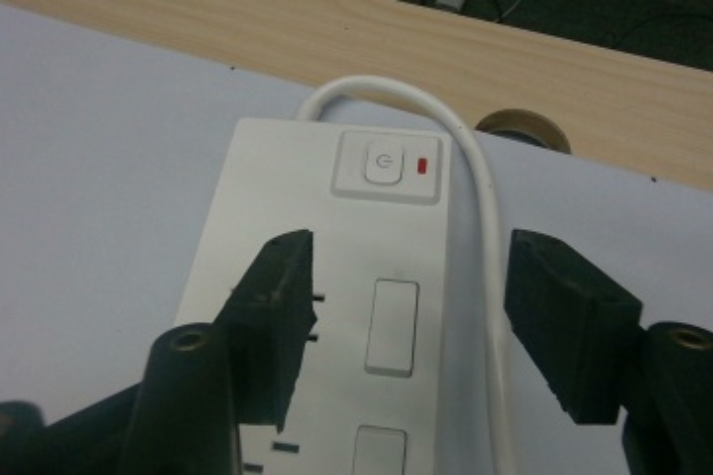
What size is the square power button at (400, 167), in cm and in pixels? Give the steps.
True span ≈ 3.8 cm
Edges: (335, 162), (440, 171)
Span in the image = sqrt((440 - 335)^2 + (171 - 162)^2) = 105 px
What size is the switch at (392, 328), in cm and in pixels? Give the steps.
True span ≈ 2.9 cm
Edges: (387, 375), (399, 281)
Span in the image = sqrt((399 - 387)^2 + (375 - 281)^2) = 95 px
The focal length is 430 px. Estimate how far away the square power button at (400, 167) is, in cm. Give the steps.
Depth = focal length * true span / span in the image = 430 * 3.8 / 105 = 15.6 cm
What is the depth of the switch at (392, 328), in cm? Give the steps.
Depth = focal length * true span / span in the image = 430 * 2.9 / 95 = 13.1 cm
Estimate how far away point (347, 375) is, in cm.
12.7
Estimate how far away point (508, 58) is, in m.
0.24
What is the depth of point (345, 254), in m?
0.14
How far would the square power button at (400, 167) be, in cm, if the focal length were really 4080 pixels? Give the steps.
Depth = focal length * true span / span in the image = 4080 * 3.8 / 105 = 147.7 cm
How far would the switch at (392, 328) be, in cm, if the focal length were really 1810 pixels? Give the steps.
Depth = focal length * true span / span in the image = 1810 * 2.9 / 95 = 55.3 cm
